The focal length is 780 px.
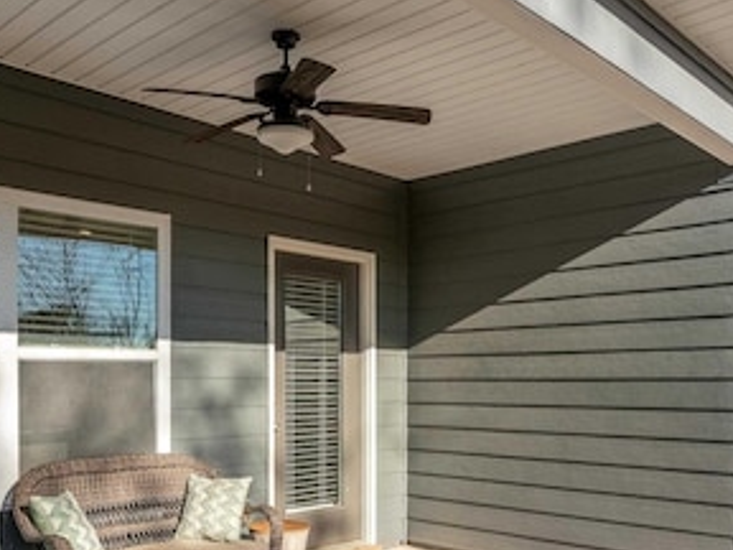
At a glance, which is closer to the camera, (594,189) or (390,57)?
(390,57)

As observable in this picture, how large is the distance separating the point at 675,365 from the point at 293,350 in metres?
2.44

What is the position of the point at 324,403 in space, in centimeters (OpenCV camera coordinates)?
(-31, 94, 563)

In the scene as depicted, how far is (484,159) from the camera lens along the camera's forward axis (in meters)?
5.68

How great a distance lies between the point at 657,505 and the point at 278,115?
3.21 m

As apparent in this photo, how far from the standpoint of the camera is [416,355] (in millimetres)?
6074

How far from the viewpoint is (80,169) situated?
165 inches

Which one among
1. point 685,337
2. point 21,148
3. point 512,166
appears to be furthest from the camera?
point 512,166

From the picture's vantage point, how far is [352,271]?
5848mm

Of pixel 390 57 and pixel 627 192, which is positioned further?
pixel 627 192

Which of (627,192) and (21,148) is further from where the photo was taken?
(627,192)

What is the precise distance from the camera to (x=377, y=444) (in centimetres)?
582

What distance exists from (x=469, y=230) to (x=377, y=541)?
95.2 inches

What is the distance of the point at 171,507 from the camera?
4.20 metres

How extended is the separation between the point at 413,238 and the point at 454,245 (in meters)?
0.40

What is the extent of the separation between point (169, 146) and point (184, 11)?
51.6 inches

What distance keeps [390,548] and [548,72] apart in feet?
11.8

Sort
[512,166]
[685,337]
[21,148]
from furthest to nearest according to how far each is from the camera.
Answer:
[512,166]
[685,337]
[21,148]

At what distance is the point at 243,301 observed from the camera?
4.97 m

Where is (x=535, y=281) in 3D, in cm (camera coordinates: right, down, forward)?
(114, 6, 542)

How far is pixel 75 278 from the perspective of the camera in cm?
414

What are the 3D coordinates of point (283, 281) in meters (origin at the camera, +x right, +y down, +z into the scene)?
(-0.57, 0.06, 5.36)

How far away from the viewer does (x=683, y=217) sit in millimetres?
4786
